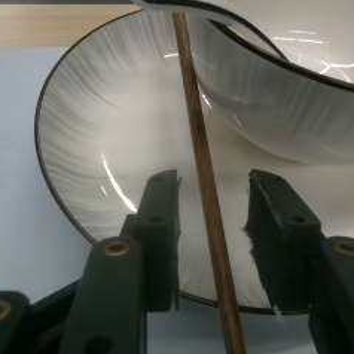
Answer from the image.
Who is nearer to the camera, the point at [162, 216] or the brown chopstick at [203, 170]? The point at [162, 216]
Are the camera and the point at [344, 266] separated by more than 0.13 m? Return a boolean. False
Given the point at [280, 73] and the point at [74, 277], return the one farther from the camera. The point at [74, 277]
What distance is the point at [261, 209] from the camera at? 0.085 m
What's the z-distance of the point at [318, 152] from the camera? 0.116 m
How long would a straight line from the point at [318, 152] to the brown chopstick at [203, 170] be? 0.047 m
Guess how far the point at [324, 39] is from the lens. 0.156 m
